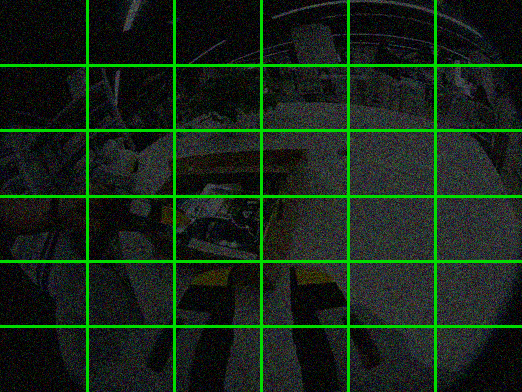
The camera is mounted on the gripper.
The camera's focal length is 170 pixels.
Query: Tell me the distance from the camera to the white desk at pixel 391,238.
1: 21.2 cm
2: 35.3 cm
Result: 1
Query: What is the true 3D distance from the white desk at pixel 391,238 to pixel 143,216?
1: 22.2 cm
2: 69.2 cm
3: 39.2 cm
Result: 3
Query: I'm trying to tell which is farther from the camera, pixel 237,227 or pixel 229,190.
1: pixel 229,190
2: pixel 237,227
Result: 1
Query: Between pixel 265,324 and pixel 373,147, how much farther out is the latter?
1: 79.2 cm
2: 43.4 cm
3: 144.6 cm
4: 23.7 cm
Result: 4
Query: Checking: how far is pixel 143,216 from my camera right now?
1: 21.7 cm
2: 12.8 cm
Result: 1
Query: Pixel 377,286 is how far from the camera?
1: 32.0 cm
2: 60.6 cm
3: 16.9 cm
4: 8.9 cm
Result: 3
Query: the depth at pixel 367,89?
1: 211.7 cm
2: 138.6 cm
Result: 1
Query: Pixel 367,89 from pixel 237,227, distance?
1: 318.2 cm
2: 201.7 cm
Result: 1
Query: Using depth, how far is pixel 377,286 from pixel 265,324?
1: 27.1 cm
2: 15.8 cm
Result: 2
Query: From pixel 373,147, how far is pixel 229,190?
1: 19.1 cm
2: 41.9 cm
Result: 2
